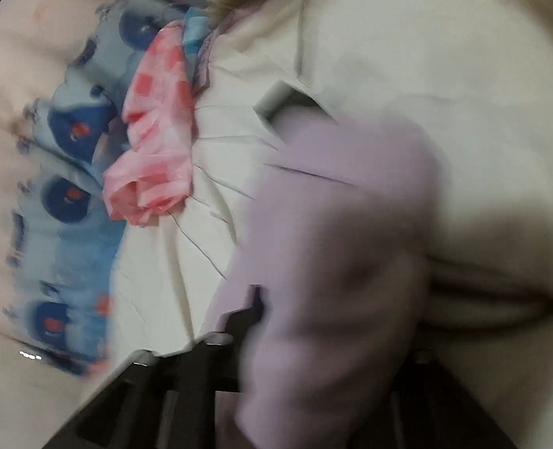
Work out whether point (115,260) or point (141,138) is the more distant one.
Point (115,260), I'd say.
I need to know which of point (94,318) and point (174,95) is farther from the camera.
Farther: point (94,318)
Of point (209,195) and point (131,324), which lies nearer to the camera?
Point (209,195), I think.
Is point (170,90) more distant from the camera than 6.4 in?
Yes.
